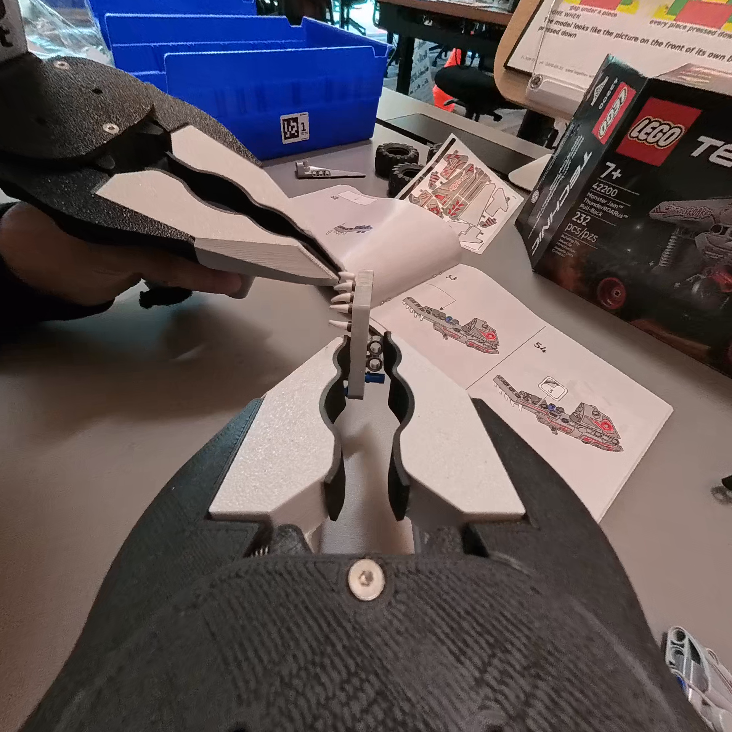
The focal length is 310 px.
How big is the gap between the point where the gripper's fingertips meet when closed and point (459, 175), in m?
0.30

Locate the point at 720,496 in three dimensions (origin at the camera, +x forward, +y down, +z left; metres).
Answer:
(0.178, 0.076, -0.205)

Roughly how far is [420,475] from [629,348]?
26.6 centimetres

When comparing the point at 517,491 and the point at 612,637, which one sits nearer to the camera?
the point at 612,637

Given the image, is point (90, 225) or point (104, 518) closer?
point (90, 225)

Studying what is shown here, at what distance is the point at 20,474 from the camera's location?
158 millimetres

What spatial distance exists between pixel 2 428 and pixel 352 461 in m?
0.20

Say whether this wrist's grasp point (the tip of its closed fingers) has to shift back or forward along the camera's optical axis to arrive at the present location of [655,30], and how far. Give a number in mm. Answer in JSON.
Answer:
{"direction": "forward", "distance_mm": 115}

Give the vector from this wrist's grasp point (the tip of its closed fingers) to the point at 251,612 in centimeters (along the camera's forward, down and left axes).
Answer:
(-10.7, 5.1, 1.7)

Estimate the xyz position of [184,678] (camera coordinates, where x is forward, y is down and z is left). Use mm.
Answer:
(40, 41, 24)

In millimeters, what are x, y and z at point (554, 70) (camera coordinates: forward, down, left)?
(313, -301, -192)

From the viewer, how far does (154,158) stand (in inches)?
5.96

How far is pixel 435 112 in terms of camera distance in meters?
0.58

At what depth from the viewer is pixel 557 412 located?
20.4 centimetres

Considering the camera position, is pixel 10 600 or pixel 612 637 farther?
pixel 10 600

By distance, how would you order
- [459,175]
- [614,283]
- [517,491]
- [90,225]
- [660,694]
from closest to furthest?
[660,694]
[517,491]
[90,225]
[614,283]
[459,175]

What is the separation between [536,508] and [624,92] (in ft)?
0.97

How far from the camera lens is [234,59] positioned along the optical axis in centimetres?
30.9

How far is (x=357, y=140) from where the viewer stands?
1.514 feet

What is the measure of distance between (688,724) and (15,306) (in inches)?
11.76

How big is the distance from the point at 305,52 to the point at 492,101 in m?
2.04

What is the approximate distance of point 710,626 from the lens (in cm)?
14.1

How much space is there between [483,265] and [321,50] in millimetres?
312

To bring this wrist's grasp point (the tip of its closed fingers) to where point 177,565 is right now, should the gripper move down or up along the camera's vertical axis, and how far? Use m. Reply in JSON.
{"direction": "down", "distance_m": 0.050}

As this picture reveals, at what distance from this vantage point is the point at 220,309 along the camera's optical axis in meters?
0.24

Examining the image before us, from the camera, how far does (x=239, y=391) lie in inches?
7.72

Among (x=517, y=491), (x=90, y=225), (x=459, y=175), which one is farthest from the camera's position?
(x=459, y=175)
